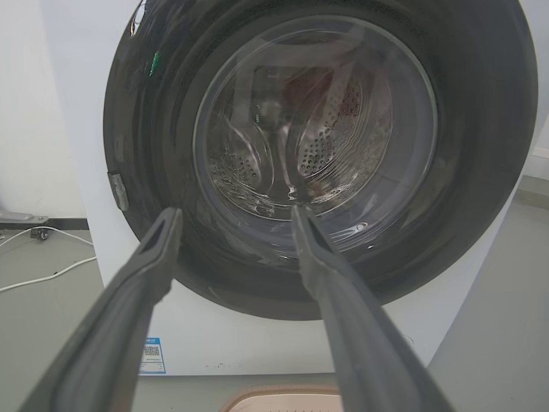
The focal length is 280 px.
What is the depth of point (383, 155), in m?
0.399
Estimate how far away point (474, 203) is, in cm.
34.7
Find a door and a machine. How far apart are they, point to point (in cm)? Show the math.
Door: pixel (478, 143), depth ≈ 31.8 cm
Machine: pixel (235, 214), depth ≈ 41.5 cm
Difference across the image ≈ 29.8 cm
Depth difference = 41.5 − 31.8 = 9.7 cm
Distance = √(difference across the image² + depth difference²) = √(29.8² + 9.7²) = 31.3 cm
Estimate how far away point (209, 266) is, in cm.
38.6
